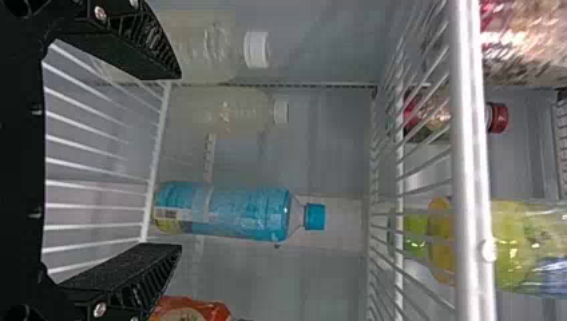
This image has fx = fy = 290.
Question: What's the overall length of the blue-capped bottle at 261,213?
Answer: I make the blue-capped bottle at 261,213 about 19.5 centimetres.

